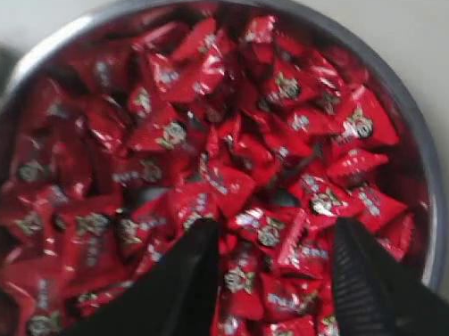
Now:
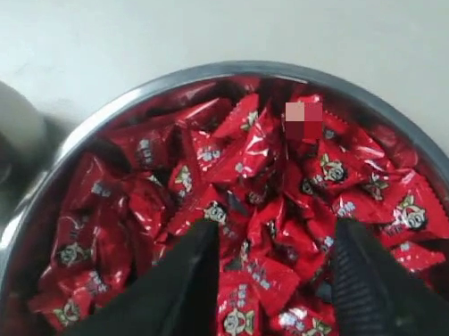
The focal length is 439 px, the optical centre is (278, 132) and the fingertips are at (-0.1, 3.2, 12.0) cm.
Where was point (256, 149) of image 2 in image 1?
[214, 70]
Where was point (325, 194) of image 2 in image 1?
[280, 110]
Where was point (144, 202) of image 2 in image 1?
[103, 122]
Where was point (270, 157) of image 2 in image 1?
[228, 77]
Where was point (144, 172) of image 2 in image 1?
[101, 94]
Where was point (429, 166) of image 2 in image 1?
[378, 82]
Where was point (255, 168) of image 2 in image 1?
[213, 87]
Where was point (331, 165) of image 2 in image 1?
[286, 83]
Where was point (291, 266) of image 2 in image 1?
[247, 173]
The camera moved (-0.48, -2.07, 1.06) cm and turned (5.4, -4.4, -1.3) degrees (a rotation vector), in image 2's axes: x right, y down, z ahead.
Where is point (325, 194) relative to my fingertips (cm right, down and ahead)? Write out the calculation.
In image 1: (280, 110)
Lens distortion: small
Without the rotation = (280, 110) rotated by (-5.4, 4.4, 1.3) degrees = (314, 152)
Parallax in y = 152 − 194 = -42 px
Pixels from centre = 152 − 132 = 20 px
Depth = (focal length × move down − pixels from centre × move ahead) ÷ parallax = (439 × (-2.07) − 20 × 1.06) ÷ (-42) = (-908.73 − 21.2) ÷ (-42) = -929.93 ÷ (-42) = 22.1 cm
Right of the camera = (x − centre x) × depth ÷ focal length = (325 − 278) × 22.1 ÷ 439 = 2.4 cm
Down from the camera = (y − centre y) × depth ÷ focal length = (194 − 132) × 22.1 ÷ 439 = 3.1 cm
From the fingertips = (right, down, depth) − fingertips = (2.4, 3.1, 22.1) − (-0.1, 3.2, 12.0) = (2.5, -0.1, 10.1) cm
Would the fingertips close on that exact spot? no
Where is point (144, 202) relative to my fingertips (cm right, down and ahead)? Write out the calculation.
In image 1: (103, 122)
Lens distortion: small
Without the rotation = (103, 122) rotated by (-5.4, 4.4, 1.3) degrees = (141, 160)
Parallax in y = 160 − 202 = -42 px
Pixels from centre = 160 − 132 = 28 px
Depth = (focal length × move down − pixels from centre × move ahead) ÷ parallax = (439 × (-2.07) − 28 × 1.06) ÷ (-42) = (-908.73 − 29.68) ÷ (-42) = -938.41 ÷ (-42) = 22.3 cm
Right of the camera = (x − centre x) × depth ÷ focal length = (144 − 278) × 22.3 ÷ 439 = -6.8 cm
Down from the camera = (y − centre y) × depth ÷ focal length = (202 − 132) × 22.3 ÷ 439 = 3.6 cm
From the fingertips = (right, down, depth) − fingertips = (-6.8, 3.6, 22.3) − (-0.1, 3.2, 12.0) = (-6.7, 0.4, 10.3) cm
Would the fingertips close on that exact spot? no
